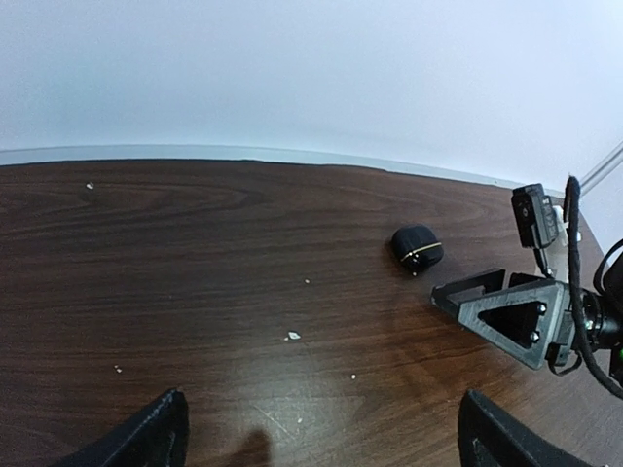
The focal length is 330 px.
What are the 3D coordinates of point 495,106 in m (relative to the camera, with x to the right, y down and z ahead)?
(0.232, -0.181, 0.364)

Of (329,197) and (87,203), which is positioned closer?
(87,203)

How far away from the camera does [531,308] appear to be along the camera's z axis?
199 mm

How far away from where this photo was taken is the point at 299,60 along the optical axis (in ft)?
0.86

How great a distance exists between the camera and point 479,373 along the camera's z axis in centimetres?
27.4

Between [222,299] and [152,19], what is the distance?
0.23 m

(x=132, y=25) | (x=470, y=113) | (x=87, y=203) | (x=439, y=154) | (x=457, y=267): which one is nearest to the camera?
(x=132, y=25)

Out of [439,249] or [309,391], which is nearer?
[309,391]

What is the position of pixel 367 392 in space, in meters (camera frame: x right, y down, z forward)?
(0.036, 0.113, 0.230)

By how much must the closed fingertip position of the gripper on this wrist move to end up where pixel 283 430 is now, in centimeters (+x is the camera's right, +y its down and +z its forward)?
(-2.5, 7.3, 10.3)

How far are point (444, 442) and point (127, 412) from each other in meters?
0.24

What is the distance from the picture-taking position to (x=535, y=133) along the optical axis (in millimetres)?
431

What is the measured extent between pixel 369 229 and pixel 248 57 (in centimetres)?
19.6

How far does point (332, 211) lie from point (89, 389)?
255 millimetres

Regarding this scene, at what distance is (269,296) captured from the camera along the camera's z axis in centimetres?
24.6

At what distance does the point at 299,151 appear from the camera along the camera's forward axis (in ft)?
1.17

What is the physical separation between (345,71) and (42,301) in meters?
0.32

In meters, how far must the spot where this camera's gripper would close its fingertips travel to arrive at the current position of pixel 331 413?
0.14

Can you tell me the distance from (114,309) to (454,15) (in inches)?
15.11

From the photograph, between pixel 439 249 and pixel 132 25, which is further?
pixel 439 249

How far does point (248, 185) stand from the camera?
29.5 cm

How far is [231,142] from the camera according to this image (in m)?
0.33

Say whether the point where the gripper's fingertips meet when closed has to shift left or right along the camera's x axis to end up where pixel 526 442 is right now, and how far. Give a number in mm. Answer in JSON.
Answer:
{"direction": "right", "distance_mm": 49}

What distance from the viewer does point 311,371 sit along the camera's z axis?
8.88 inches

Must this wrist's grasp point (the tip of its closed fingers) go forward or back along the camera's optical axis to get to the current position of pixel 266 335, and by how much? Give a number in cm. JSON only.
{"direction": "forward", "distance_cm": 13.6}

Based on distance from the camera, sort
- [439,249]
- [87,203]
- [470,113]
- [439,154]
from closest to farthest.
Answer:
[87,203] → [439,249] → [470,113] → [439,154]

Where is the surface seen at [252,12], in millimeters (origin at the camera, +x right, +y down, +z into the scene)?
(-53, -184, 212)
